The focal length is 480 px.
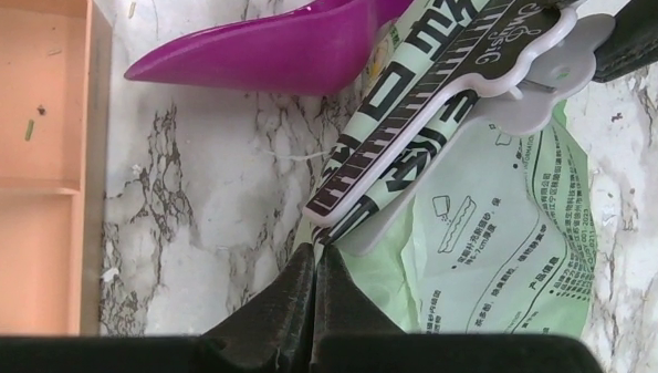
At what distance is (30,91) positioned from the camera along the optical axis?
231 mm

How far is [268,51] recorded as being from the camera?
205 mm

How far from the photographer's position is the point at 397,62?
14.9 cm

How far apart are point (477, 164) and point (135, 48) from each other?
17.7 cm

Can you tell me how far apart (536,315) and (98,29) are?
23.0 centimetres

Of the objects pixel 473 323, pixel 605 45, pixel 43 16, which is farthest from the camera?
pixel 43 16

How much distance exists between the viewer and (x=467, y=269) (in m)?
0.189

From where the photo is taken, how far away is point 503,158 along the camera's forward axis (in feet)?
0.584

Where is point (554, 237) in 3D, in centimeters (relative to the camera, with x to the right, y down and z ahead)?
(9.2, 2.1, 19.2)

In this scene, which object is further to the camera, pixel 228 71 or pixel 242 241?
pixel 242 241

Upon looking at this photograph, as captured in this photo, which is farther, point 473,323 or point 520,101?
point 473,323

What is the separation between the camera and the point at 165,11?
24.6cm

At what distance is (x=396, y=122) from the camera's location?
0.457 ft

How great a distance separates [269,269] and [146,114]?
10.4 centimetres

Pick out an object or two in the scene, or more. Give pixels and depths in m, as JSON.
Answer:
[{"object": "white clip", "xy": [533, 68], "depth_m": 0.128}]

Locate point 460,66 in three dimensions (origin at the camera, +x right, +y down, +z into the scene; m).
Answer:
(0.037, -0.034, 0.134)

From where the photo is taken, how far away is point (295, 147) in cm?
26.7

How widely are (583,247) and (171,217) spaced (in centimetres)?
20.1
